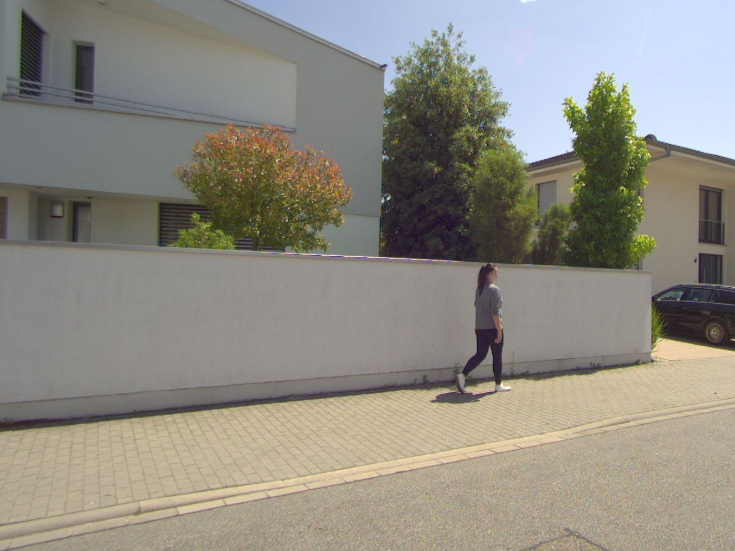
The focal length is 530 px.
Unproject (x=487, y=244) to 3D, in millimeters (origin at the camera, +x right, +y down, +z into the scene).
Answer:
(2088, -520, 9072)

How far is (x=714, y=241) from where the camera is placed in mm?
21297

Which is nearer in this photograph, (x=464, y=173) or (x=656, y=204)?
(x=464, y=173)

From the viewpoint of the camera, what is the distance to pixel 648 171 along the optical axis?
19.1 m

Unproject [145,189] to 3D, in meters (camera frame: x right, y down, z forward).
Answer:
(-3.95, -1.48, 10.07)

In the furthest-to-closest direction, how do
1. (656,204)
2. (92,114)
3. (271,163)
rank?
(656,204), (92,114), (271,163)

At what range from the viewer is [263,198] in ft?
26.4

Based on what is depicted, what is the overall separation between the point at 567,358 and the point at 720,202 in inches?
684

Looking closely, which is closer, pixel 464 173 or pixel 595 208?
pixel 595 208

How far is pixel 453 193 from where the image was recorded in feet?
39.9

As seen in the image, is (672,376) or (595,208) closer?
(672,376)

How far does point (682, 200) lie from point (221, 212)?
19.1 meters

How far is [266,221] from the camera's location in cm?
802

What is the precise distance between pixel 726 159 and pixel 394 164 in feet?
45.9

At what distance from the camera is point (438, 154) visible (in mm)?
12476

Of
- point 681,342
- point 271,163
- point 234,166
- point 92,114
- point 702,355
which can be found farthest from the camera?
point 681,342

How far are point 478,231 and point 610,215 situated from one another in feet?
9.79

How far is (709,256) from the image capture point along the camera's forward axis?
70.3 ft

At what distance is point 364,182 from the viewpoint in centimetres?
1199

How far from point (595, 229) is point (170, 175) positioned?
8.10 metres

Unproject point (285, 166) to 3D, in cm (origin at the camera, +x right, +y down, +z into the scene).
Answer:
(-133, -175, 906)

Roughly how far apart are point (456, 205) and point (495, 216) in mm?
3247

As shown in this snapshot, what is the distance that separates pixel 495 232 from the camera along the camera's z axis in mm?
9022
